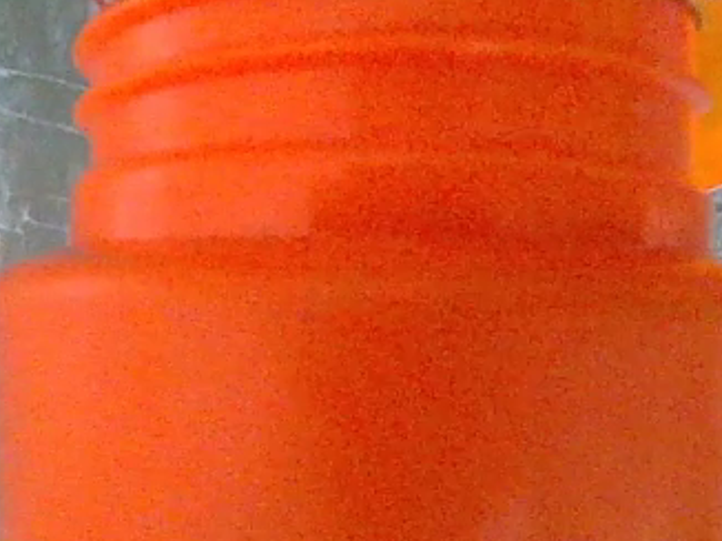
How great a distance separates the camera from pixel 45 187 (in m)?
0.12

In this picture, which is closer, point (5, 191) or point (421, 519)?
point (421, 519)

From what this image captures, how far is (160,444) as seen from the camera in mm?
49

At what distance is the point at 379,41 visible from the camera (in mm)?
50

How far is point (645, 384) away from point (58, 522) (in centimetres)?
3.6

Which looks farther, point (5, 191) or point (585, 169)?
point (5, 191)

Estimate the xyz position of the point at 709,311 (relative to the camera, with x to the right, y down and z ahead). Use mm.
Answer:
(21, 2, 52)

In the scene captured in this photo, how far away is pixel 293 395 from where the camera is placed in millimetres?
47

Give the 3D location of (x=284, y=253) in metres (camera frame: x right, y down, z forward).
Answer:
(-0.004, -0.001, 0.049)

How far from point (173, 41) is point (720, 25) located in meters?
0.05

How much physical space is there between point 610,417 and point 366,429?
1.4 cm

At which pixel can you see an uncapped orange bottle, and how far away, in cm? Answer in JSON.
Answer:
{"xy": [386, 460], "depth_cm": 4.6}

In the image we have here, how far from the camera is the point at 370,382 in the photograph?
46 millimetres

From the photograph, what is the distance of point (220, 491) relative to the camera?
0.05 m

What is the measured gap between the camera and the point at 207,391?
0.05m

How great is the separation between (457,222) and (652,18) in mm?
20

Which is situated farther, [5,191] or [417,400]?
[5,191]

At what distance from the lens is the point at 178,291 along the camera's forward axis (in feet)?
0.16
